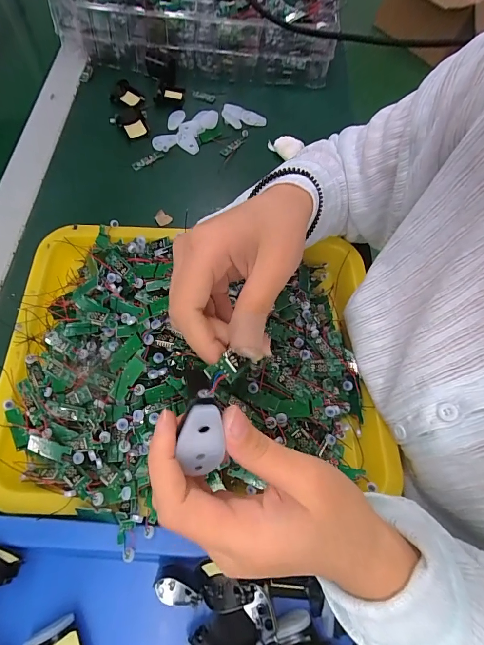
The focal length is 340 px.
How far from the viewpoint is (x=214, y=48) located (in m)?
0.481

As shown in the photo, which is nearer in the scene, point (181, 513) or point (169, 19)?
point (181, 513)

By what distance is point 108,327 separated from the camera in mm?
276

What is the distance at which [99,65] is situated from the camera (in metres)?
0.489

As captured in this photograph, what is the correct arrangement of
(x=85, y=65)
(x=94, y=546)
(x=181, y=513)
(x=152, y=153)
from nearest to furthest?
(x=181, y=513)
(x=94, y=546)
(x=152, y=153)
(x=85, y=65)

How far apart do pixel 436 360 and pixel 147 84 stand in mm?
515

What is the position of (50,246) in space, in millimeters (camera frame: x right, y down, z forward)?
(-197, -78, 328)

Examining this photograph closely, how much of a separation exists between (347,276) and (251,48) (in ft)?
1.272

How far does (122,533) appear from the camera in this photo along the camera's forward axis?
0.776ft

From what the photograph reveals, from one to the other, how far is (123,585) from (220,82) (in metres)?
0.615

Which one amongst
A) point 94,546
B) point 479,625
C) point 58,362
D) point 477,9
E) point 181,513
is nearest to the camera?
point 181,513

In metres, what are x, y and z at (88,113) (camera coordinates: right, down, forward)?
(-0.216, -0.292, 0.447)

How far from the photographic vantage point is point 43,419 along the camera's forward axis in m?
0.267

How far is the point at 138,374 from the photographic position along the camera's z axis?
252mm

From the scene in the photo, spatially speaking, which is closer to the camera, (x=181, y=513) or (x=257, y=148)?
(x=181, y=513)

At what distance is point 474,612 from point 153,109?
578mm

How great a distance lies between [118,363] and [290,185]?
0.581ft

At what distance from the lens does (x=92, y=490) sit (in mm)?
241

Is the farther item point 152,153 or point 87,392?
point 152,153

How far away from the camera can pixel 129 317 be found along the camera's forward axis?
0.265 m

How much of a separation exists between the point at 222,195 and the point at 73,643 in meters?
0.468

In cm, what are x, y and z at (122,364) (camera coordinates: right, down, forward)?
(-9.3, 3.2, 25.4)

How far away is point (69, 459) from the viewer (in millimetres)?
252
